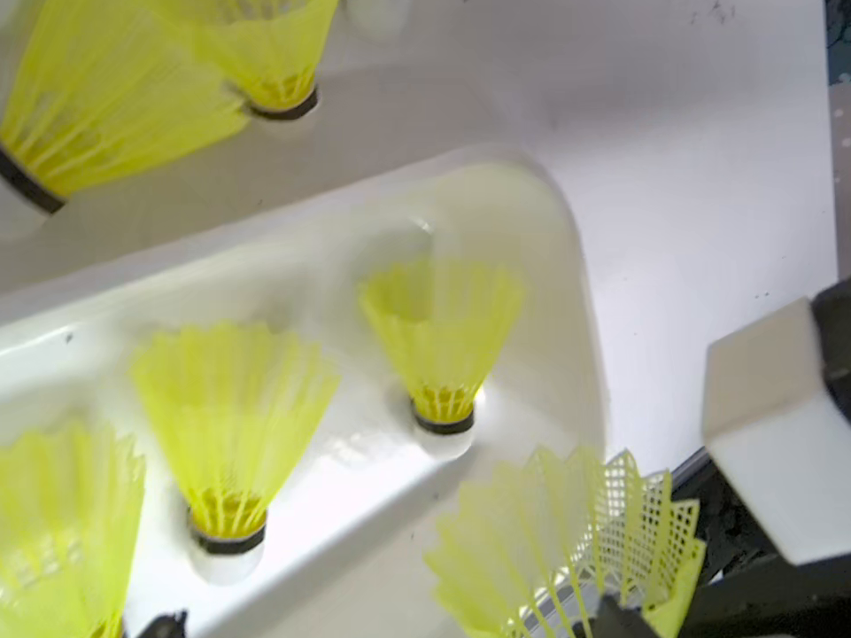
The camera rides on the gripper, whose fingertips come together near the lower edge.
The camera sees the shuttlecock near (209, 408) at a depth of 7 inches.
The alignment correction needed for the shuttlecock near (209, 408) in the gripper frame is 2 inches to the left and 1 inch down.
